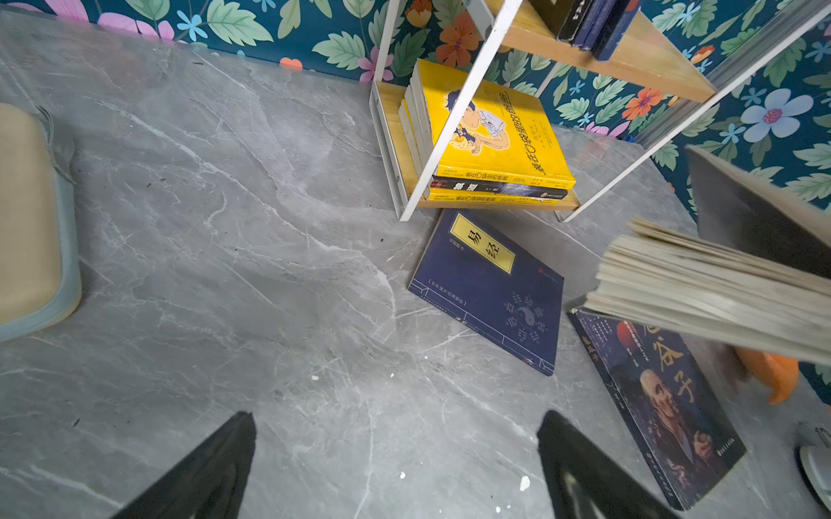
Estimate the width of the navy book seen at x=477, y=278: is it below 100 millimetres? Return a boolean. False
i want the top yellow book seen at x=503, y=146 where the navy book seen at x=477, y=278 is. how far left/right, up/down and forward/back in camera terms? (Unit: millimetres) left by 37, then down by 154, then back by 16
